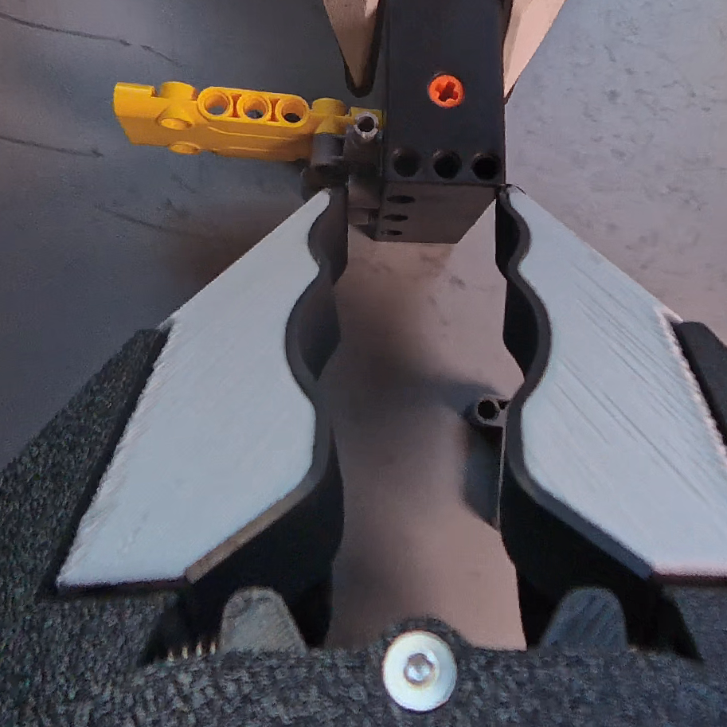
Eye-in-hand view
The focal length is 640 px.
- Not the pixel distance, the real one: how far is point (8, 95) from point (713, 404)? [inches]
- 7.3 in
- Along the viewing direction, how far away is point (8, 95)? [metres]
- 0.174 m
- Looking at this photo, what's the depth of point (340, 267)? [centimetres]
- 12.8 cm
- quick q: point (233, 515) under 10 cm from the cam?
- yes
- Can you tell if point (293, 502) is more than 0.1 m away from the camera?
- no
